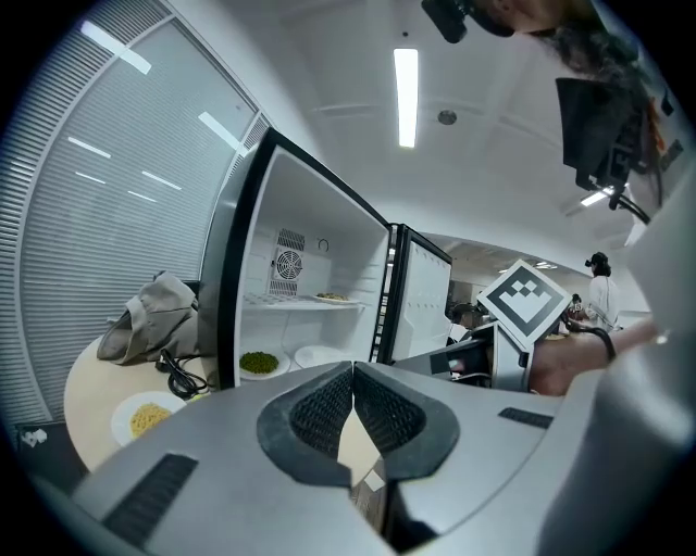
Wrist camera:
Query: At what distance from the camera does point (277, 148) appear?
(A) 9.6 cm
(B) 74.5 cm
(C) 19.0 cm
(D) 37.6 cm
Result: (C)
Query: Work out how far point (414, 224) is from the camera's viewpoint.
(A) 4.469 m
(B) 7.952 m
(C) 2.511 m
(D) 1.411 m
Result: (C)
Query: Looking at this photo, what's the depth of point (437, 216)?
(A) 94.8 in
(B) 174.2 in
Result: (A)
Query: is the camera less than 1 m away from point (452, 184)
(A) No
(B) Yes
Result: (A)
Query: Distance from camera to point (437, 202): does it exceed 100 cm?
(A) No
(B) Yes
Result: (B)
